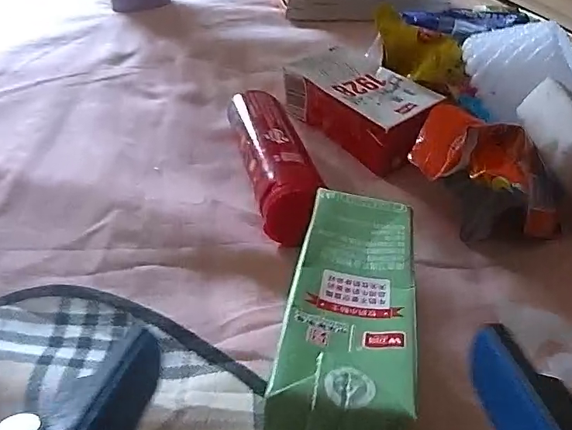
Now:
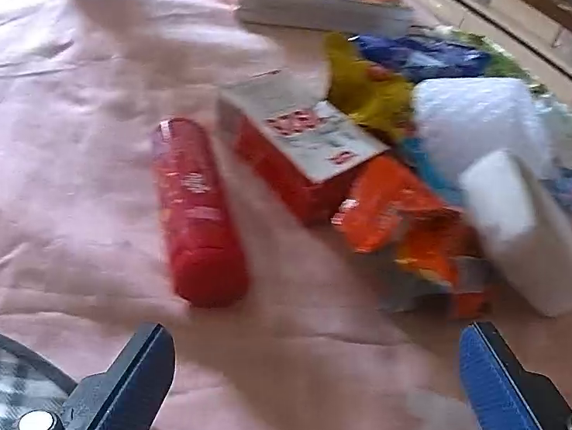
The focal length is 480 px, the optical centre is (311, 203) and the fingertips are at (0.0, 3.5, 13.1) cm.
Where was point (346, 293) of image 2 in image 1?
[425, 225]
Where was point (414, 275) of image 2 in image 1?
[488, 191]
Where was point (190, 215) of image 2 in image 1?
[275, 159]
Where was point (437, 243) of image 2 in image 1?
[505, 153]
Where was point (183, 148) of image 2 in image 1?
[260, 112]
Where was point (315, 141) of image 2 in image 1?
[380, 98]
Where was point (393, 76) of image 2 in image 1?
[441, 36]
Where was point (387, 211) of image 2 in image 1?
[454, 142]
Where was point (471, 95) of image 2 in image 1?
[514, 38]
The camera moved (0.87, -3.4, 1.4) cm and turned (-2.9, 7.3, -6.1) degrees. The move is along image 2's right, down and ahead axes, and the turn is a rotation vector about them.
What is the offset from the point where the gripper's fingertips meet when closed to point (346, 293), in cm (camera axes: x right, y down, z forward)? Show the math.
In image 1: (425, 225)
Lens distortion: small
With the camera's turn undone = (425, 225) rotated by (2.9, -7.3, 6.1) degrees = (360, 209)
Parallax in y = 209 - 293 = -84 px
Pixels from centre = 209 - 203 = 6 px
Depth = (focal length * move down - pixels from centre * move ahead) / parallax = (480 * (-3.4) - 6 * 1.4) / (-84) = (-1632 - 8.4) / (-84) = -1640.4 / (-84) = 19.5 cm
Right of the camera = (x - centre x) * depth / focal length = (346 - 311) * 19.5 / 480 = 1.4 cm
Down from the camera = (y - centre y) * depth / focal length = (293 - 203) * 19.5 / 480 = 3.7 cm
From the fingertips = (right, down, depth) - fingertips = (1.4, 3.7, 19.5) - (0.0, 3.5, 13.1) = (1.4, 0.2, 6.4) cm
Between the fingers? no
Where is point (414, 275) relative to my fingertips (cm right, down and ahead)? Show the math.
In image 1: (488, 191)
Lens distortion: small
With the camera's turn undone = (488, 191) rotated by (2.9, -7.3, 6.1) degrees = (423, 183)
Parallax in y = 183 - 275 = -92 px
Pixels from centre = 183 - 203 = -20 px
Depth = (focal length * move down - pixels from centre * move ahead) / parallax = (480 * (-3.4) - (-20) * 1.4) / (-92) = (-1632 - (-28)) / (-92) = -1604 / (-92) = 17.4 cm
Right of the camera = (x - centre x) * depth / focal length = (414 - 311) * 17.4 / 480 = 3.7 cm
Down from the camera = (y - centre y) * depth / focal length = (275 - 203) * 17.4 / 480 = 2.6 cm
From the fingertips = (right, down, depth) - fingertips = (3.7, 2.6, 17.4) - (0.0, 3.5, 13.1) = (3.7, -0.9, 4.3) cm
Between the fingers? no
